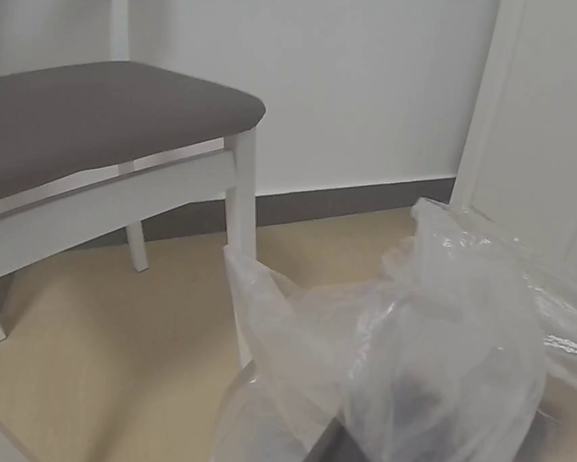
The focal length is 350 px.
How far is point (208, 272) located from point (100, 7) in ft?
1.90

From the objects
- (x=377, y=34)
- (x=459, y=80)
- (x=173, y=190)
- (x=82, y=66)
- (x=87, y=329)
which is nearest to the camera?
(x=173, y=190)

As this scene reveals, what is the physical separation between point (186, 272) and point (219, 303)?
12.5 centimetres

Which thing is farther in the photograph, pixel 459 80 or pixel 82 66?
pixel 459 80

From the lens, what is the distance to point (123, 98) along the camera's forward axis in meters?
0.31

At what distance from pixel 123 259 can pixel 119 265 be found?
2.2cm

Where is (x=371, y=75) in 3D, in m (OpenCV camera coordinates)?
(0.195, -0.394, 0.813)

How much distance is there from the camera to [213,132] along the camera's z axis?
306mm

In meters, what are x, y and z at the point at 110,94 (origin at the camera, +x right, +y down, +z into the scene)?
(-0.178, -0.126, 0.321)

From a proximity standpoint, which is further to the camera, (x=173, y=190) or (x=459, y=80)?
(x=459, y=80)

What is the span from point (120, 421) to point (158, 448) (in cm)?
7.7

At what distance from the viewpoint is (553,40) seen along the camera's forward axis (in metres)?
0.46

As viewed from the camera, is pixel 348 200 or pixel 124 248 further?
pixel 348 200

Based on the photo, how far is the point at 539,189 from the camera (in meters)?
0.56

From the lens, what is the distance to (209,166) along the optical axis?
0.35 metres

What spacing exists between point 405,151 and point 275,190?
401mm

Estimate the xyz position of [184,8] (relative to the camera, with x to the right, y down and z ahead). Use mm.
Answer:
(-230, -429, 627)

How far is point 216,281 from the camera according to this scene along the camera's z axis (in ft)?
2.54

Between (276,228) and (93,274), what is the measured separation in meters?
0.46

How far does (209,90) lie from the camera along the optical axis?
365mm

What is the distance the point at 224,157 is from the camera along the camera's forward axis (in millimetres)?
361

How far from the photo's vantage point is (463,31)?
0.80 metres

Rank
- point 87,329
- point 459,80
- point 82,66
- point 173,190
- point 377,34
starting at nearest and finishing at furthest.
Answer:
1. point 173,190
2. point 82,66
3. point 87,329
4. point 377,34
5. point 459,80
